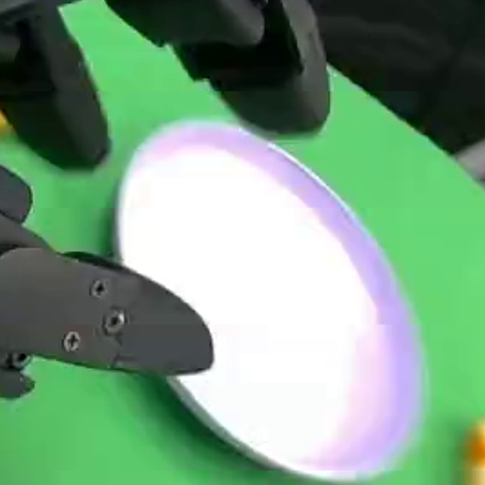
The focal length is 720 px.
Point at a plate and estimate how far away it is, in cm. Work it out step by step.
Location: (272, 323)
Edges: (201, 123), (343, 482)
Apparent size = √((343 − 201)² + (482 − 123)²) = 386 px
Actual size ≈ 19.1 cm
Depth = focal length × actual size ÷ apparent size = 720 × 19.1 ÷ 386 = 35.6 cm
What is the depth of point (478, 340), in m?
0.486
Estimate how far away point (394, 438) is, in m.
0.342
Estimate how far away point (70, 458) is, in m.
0.261
